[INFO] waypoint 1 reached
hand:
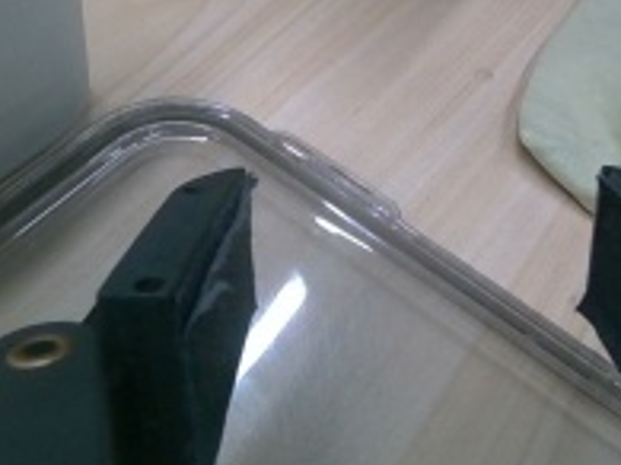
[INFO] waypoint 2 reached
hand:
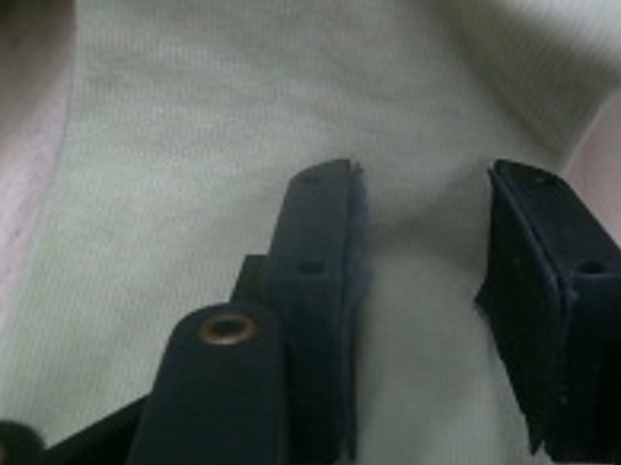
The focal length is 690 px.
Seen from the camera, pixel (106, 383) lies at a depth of 8.9 cm.
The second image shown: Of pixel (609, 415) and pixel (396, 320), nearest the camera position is pixel (609, 415).
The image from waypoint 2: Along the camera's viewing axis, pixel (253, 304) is 6.9 cm out.
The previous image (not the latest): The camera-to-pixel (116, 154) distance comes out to 18.2 cm.
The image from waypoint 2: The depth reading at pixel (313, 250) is 7.6 cm.
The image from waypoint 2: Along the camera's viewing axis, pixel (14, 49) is 12.2 cm out.
